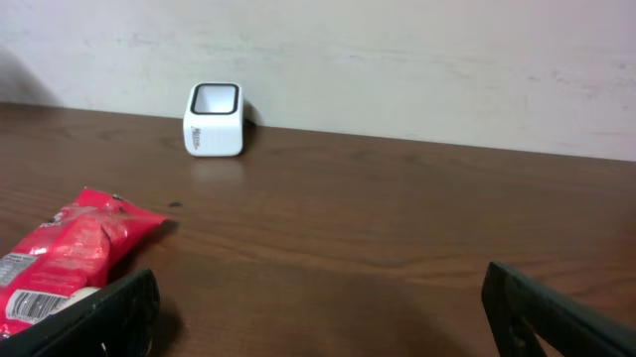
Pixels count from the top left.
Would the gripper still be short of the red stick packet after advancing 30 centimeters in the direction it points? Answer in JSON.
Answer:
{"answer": false}
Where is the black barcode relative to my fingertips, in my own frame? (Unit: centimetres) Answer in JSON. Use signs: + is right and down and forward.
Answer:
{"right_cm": -21, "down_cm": 11, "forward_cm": 10}
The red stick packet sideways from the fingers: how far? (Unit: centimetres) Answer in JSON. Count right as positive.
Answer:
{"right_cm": -21}
